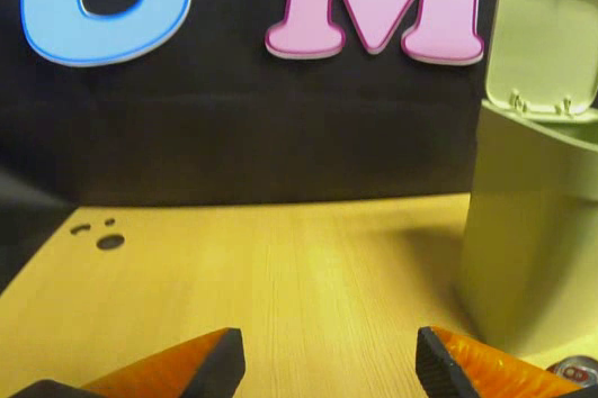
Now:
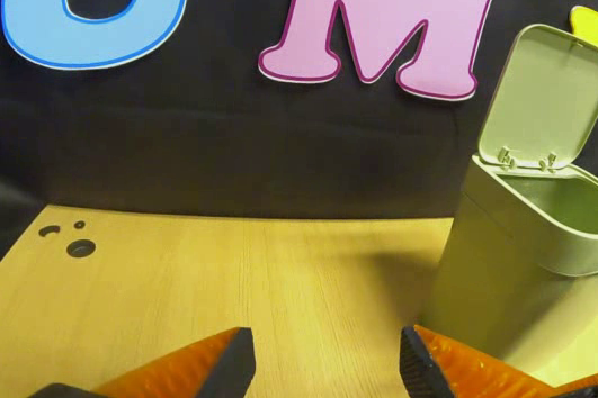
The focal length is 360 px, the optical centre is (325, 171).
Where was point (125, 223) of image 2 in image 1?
[155, 217]
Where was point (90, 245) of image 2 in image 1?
[119, 239]
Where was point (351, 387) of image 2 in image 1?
[382, 361]
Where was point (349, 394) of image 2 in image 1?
[379, 368]
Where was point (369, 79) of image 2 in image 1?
[375, 48]
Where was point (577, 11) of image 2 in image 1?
out of view
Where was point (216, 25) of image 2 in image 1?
[222, 11]
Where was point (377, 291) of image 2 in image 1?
[407, 265]
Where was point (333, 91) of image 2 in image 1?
[342, 65]
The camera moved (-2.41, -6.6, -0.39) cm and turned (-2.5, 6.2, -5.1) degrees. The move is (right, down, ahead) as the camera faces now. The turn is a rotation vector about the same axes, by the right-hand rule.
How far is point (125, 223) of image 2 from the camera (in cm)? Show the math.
In image 1: (155, 217)
Lens distortion: too large to triangulate
Estimated depth: about 56.3 cm
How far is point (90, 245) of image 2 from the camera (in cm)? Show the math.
In image 1: (119, 239)
Lens distortion: too large to triangulate
Estimated depth: about 49.0 cm
